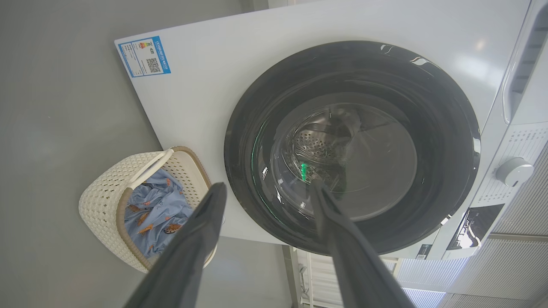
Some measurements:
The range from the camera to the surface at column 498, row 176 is 36 cm.
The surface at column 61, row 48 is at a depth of 34 cm.
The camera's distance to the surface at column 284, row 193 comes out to 50 cm.
